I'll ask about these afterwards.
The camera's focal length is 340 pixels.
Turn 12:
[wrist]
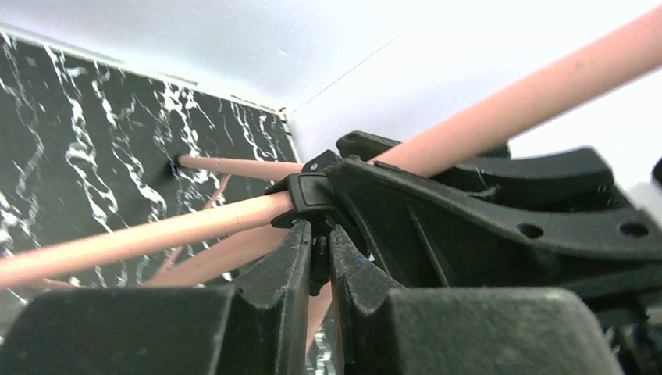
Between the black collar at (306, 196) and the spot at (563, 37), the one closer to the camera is the black collar at (306, 196).
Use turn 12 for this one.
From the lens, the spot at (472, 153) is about 5.1 inches away.
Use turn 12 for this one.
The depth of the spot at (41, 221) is 11.3 inches.
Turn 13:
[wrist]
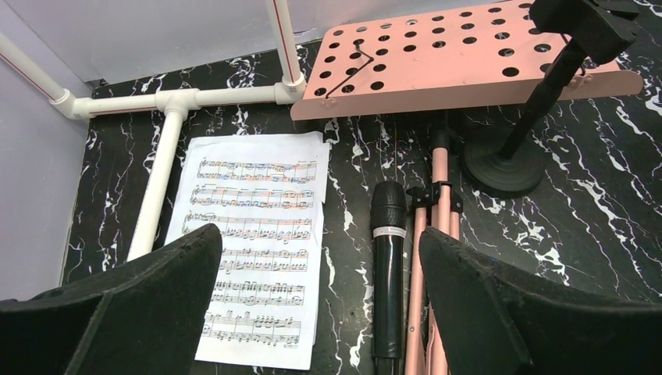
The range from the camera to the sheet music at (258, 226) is 17.6 inches.
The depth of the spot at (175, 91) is 21.0 inches.
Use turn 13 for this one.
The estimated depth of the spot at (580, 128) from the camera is 18.8 inches.
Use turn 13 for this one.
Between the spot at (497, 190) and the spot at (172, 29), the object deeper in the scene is the spot at (172, 29).
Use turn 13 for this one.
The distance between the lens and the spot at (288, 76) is 19.3 inches.
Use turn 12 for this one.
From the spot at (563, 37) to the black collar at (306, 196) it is 22.2 inches.
